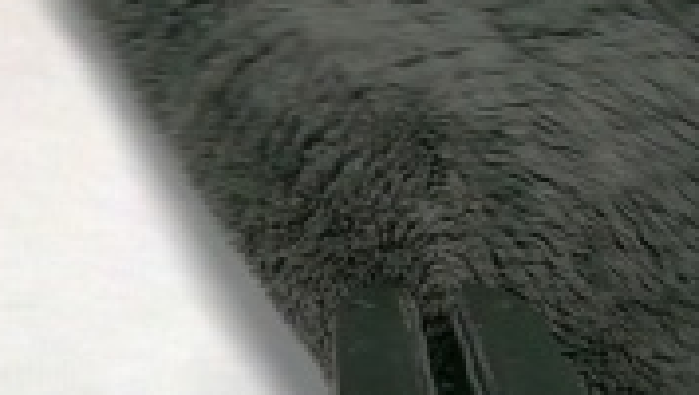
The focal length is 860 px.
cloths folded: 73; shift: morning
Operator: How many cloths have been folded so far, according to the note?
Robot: 73 cloths
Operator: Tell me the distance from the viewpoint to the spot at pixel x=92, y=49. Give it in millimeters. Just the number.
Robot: 184
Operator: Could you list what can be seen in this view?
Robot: There is a dark grey fluffy cloth, a plain white area beside it, and two dark gripper fingers.
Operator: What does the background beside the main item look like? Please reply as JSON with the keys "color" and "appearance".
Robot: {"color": "white", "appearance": "plain and smooth"}
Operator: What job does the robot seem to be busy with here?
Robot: Handling a fluffy cloth
